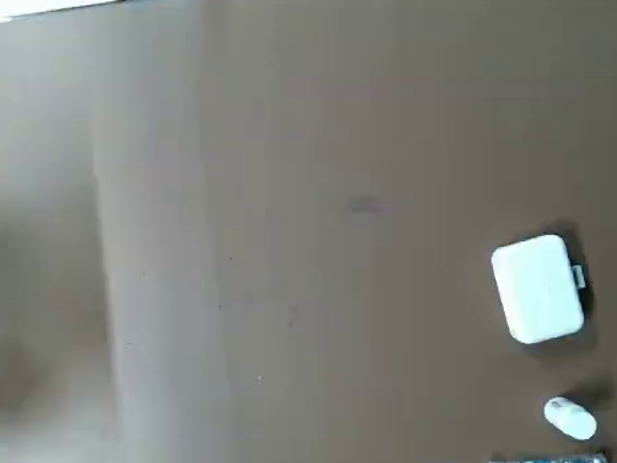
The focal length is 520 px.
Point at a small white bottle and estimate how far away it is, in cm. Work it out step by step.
Location: (563, 412)
Edges: (545, 404), (595, 432)
Size in pixels = sqrt((595 - 545)**2 + (432 - 404)**2) = 57 px
Actual size ~ 6.0 cm
Distance from the camera = focal length * actual size / size in pixels = 520 * 6.0 / 57 = 54.7 cm
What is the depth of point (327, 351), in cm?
59.1
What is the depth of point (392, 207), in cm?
58.2
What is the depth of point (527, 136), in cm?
57.3
